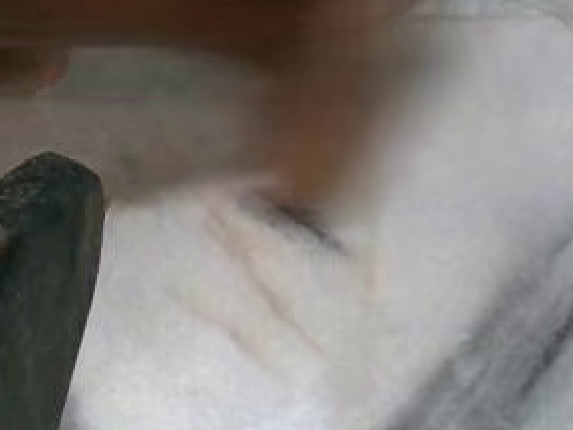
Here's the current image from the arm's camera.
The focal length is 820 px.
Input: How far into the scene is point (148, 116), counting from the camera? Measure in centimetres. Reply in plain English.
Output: 88.1 centimetres.
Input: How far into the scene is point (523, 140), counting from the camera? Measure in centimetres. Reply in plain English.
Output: 81.8 centimetres.
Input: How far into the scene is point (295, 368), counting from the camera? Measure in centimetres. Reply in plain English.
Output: 74.4 centimetres.
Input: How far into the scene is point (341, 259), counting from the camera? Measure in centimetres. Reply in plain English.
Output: 78.4 centimetres.
